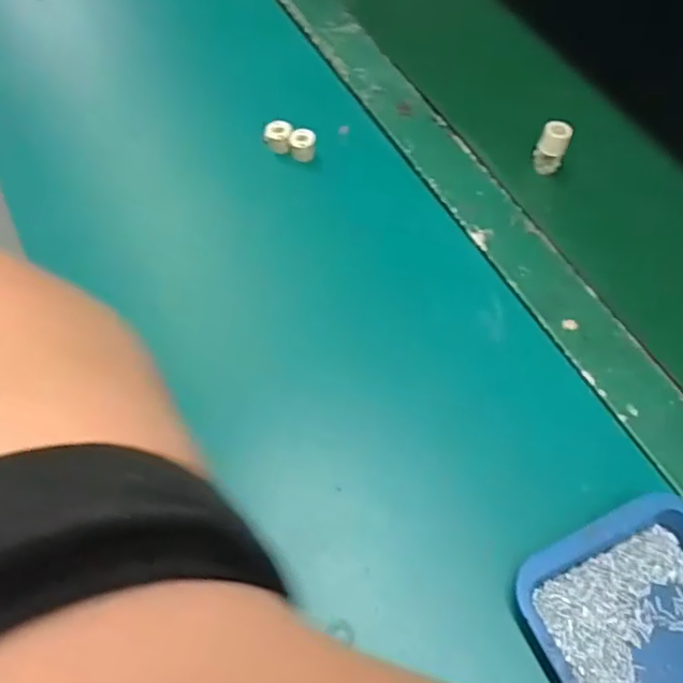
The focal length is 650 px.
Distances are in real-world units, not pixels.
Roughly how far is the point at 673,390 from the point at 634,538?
0.367ft

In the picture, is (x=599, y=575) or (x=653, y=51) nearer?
(x=599, y=575)

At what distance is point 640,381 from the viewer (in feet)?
1.424

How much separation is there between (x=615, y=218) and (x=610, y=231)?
1.3 centimetres

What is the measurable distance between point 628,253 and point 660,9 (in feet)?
1.247

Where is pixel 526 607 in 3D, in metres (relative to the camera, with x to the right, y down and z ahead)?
(0.099, 0.143, 0.348)

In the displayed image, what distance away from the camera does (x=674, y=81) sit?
75.6 centimetres

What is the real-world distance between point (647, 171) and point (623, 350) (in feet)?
0.725

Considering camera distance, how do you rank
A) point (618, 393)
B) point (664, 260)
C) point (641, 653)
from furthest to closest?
point (664, 260), point (618, 393), point (641, 653)

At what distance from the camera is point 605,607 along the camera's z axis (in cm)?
35.9

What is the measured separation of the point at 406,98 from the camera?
1.864 ft

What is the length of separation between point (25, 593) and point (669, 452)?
0.424m

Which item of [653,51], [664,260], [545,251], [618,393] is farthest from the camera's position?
[653,51]

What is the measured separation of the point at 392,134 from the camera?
0.546 metres

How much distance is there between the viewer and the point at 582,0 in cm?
81.7

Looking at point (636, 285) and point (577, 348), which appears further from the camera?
point (636, 285)

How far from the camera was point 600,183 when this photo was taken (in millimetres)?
590

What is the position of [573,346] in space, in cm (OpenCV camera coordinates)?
(16.0, 0.3, 44.7)

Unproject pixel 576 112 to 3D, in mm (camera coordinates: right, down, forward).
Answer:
(220, -215, 606)

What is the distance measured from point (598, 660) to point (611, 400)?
0.160 metres

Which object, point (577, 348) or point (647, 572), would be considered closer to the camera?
point (647, 572)

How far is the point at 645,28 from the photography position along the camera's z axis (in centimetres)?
77.3

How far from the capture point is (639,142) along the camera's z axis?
58.4cm
